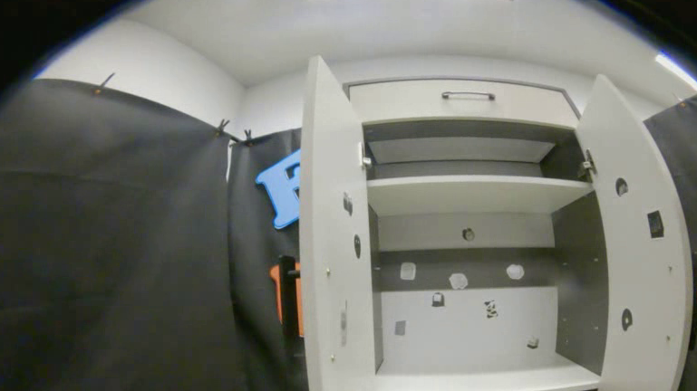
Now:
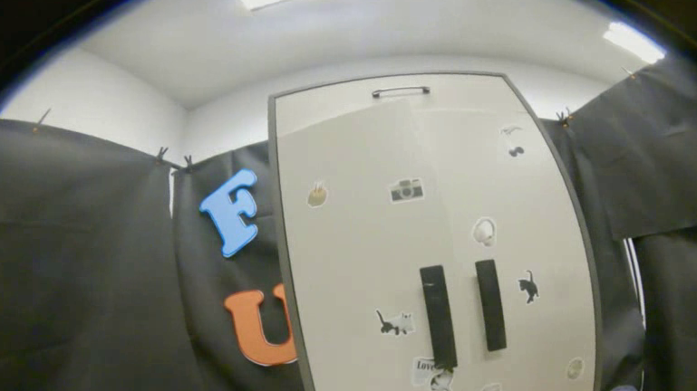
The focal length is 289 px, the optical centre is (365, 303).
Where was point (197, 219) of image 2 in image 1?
[252, 190]
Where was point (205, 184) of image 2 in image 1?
[262, 158]
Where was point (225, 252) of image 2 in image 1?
[276, 223]
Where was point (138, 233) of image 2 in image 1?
[192, 198]
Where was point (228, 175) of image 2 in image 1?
[287, 152]
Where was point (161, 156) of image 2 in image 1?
[222, 127]
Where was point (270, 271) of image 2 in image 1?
hidden
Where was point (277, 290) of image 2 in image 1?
hidden
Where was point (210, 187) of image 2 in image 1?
[268, 162]
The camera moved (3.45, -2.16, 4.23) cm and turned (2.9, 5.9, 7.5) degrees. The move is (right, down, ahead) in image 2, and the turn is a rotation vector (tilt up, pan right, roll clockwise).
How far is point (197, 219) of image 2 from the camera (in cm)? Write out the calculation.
Match in image 1: (252, 190)
Lens distortion: too large to triangulate
Depth by eye ≈ 97.3 cm
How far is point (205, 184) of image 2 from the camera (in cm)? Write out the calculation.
Match in image 1: (262, 158)
Lens distortion: too large to triangulate
Depth by eye ≈ 96.5 cm
